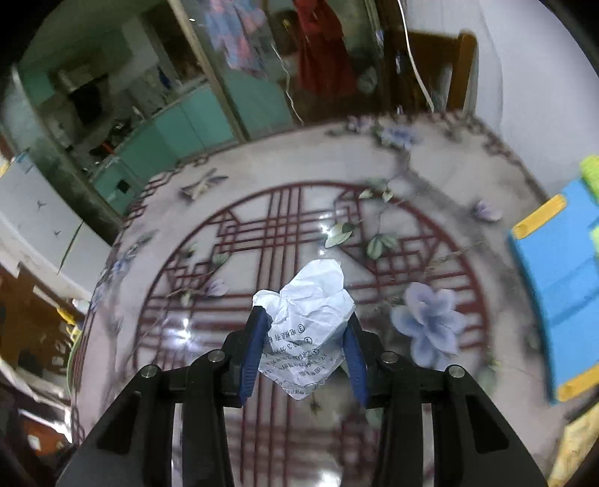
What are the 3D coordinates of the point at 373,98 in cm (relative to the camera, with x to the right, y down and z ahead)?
(30.6, -64.8, 77.7)

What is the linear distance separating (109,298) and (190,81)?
297.0cm

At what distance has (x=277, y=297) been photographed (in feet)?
0.42

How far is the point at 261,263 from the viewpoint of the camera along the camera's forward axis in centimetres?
27.0

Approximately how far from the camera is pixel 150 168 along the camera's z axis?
1.96 meters

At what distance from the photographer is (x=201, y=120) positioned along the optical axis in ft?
6.76

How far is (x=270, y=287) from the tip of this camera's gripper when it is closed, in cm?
12.3

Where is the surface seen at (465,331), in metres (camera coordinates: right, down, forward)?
(0.151, 0.071, 0.163)

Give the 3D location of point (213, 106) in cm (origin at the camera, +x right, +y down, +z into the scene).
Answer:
(-91.0, -153.1, 194.3)

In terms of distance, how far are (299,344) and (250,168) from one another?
1.213 ft

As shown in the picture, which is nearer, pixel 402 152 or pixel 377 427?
pixel 377 427

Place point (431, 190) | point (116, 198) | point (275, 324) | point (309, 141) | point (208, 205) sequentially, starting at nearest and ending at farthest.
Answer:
point (275, 324) → point (431, 190) → point (208, 205) → point (309, 141) → point (116, 198)

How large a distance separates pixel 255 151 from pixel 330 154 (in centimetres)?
16.9

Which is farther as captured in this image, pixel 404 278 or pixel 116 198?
pixel 116 198

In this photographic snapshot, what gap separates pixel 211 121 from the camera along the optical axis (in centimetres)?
208.8

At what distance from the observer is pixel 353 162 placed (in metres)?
0.33

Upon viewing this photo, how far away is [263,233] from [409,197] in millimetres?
196

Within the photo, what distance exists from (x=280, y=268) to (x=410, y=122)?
0.39m

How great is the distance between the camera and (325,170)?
0.34m

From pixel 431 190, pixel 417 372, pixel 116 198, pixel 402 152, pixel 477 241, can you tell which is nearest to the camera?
pixel 417 372

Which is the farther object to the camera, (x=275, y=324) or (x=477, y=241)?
(x=477, y=241)

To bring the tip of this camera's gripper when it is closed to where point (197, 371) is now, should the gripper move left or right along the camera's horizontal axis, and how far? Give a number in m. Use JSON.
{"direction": "left", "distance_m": 0.038}

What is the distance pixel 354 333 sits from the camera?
0.10m

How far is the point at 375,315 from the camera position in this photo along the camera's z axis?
20.0 centimetres

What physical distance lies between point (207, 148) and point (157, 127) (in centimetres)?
70.3

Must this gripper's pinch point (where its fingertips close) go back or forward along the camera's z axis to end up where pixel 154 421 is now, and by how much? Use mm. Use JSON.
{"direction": "back", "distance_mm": 82}

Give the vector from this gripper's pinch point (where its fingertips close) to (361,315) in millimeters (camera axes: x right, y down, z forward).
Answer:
(55, 21, 75)
